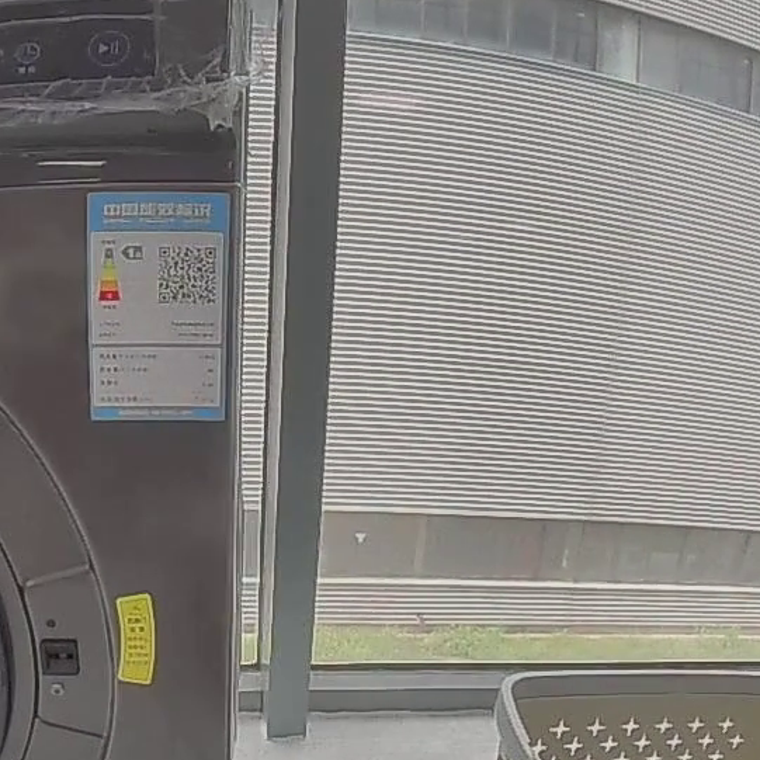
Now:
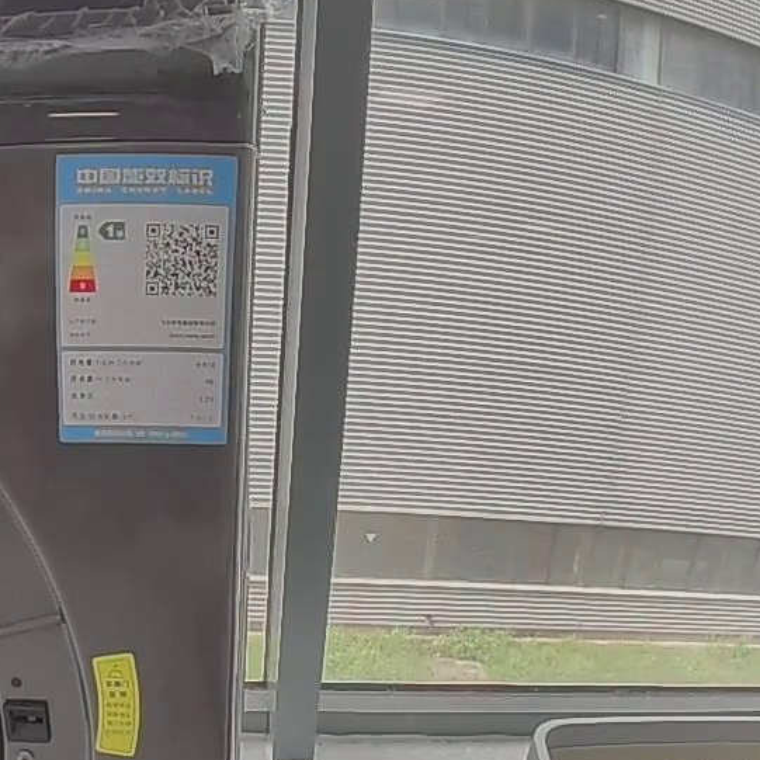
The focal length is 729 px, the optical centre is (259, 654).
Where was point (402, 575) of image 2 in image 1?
[392, 573]
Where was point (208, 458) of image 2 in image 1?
[210, 432]
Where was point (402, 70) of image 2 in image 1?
[383, 74]
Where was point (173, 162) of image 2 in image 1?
[180, 198]
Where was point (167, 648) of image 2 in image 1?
[175, 603]
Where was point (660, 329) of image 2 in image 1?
[624, 322]
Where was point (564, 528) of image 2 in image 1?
[537, 512]
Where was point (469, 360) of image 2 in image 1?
[443, 356]
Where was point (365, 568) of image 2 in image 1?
[356, 567]
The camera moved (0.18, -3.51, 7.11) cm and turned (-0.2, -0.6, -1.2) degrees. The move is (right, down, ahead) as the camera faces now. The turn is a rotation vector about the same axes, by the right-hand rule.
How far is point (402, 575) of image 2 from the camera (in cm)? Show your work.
Match in image 1: (392, 573)
Lens distortion: small
Corrected for the turn = (392, 573) rotated by (0.2, 0.6, 1.2) degrees = (402, 573)
Disparity in y = 573 - 575 = -2 px, too small to triangulate
Depth ≈ 118.4 cm
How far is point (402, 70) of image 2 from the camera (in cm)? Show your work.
Match in image 1: (383, 74)
Lens distortion: too large to triangulate
Depth ≈ 83.1 cm
